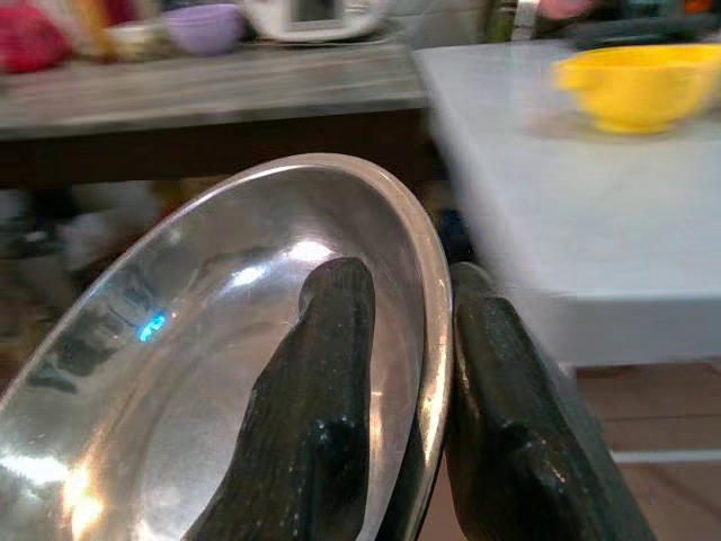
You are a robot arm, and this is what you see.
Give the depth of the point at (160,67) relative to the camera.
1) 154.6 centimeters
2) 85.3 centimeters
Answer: 2
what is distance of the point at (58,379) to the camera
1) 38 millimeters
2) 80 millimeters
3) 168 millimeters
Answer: 3
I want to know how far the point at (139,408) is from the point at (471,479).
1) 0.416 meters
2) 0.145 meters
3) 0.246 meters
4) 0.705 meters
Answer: 2
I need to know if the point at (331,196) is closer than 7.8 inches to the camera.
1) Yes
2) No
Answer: 1
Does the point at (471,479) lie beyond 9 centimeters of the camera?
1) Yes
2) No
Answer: 2
